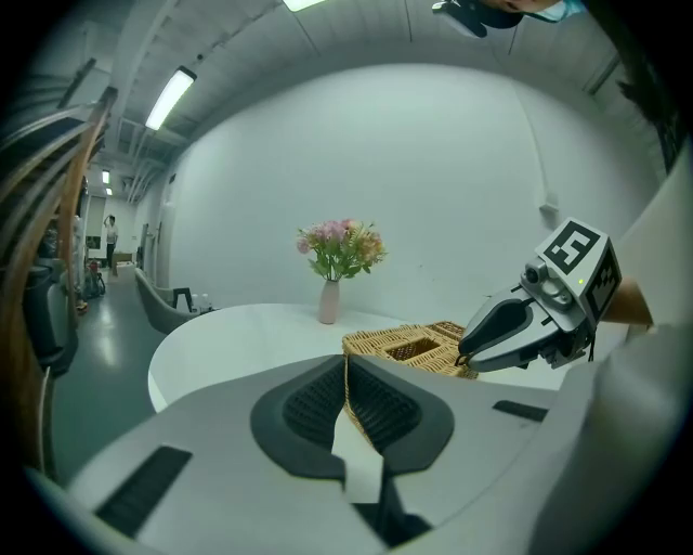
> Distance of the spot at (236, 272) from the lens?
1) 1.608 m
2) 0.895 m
2) 0.895 m
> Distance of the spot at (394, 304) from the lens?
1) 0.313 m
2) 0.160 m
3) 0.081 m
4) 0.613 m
4) 0.613 m
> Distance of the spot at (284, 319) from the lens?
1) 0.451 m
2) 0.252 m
1) 0.451 m
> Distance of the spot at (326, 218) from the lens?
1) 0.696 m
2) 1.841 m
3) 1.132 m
1) 0.696 m
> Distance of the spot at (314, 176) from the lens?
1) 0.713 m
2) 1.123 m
1) 0.713 m
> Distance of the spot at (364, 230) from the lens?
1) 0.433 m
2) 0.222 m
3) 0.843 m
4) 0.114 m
1) 0.433 m
